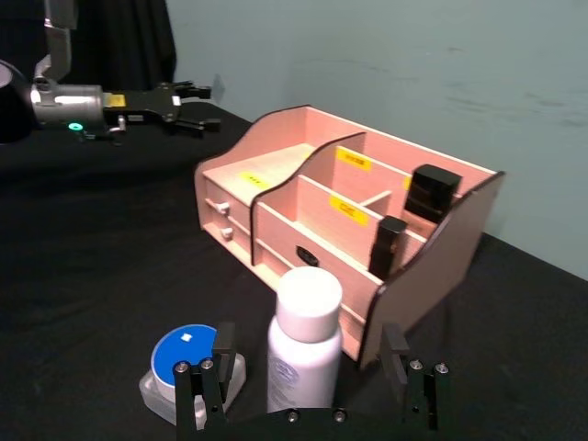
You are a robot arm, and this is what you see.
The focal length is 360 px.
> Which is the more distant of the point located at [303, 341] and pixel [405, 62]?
pixel [405, 62]
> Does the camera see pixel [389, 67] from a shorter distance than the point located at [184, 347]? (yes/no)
No.
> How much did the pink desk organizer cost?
I can't tell its price from the photo.
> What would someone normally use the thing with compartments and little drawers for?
It's normally used to store and organize small items on a desk or tabletop.
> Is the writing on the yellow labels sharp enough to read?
No, the image is too soft and low in detail to read the writing on them clearly.
